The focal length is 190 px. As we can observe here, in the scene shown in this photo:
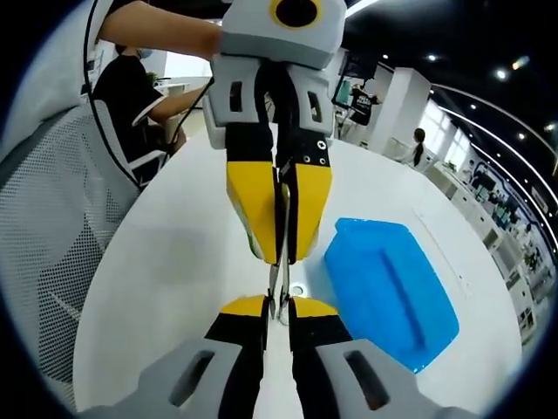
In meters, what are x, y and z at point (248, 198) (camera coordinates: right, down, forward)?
(-0.014, -0.006, 0.078)

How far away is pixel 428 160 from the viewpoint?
6.987ft

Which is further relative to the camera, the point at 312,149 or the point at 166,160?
the point at 166,160

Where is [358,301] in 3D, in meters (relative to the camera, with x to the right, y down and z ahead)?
(0.066, 0.075, 0.134)

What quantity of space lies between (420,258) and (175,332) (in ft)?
0.885

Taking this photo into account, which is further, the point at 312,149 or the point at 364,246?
the point at 364,246

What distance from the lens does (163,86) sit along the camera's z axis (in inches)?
84.79

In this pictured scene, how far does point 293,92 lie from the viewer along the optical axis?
9.6 centimetres

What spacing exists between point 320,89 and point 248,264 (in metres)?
0.166

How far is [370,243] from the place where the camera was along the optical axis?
0.713 feet

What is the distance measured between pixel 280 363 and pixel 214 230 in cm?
15.5

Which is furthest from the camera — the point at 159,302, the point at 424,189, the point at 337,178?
the point at 424,189

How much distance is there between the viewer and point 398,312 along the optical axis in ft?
0.533

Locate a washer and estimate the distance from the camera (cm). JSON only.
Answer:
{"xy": [300, 289], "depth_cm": 17.1}

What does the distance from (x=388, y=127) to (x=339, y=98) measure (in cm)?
235.3

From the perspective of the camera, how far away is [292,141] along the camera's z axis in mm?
90

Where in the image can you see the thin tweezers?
(275, 278)

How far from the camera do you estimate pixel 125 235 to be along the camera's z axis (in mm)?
154

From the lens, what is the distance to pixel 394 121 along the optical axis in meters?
2.894
